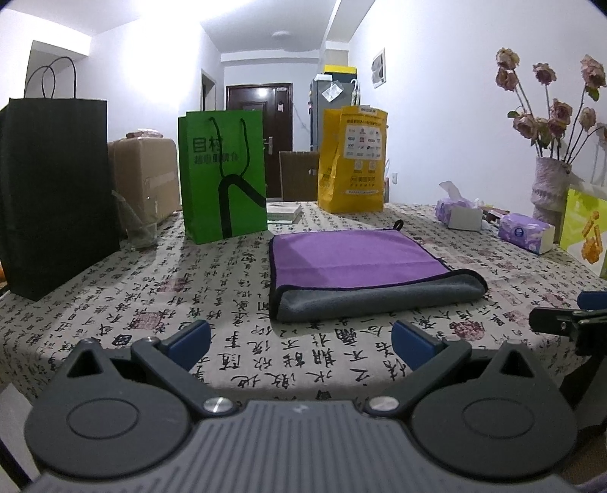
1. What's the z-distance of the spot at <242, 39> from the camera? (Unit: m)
3.341 m
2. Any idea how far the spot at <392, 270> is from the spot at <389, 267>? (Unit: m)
0.009 m
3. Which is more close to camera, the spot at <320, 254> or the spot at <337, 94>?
The spot at <320, 254>
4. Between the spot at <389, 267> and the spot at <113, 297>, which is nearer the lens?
The spot at <113, 297>
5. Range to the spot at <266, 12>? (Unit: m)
2.544 m
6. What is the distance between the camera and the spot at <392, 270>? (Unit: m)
0.426 m
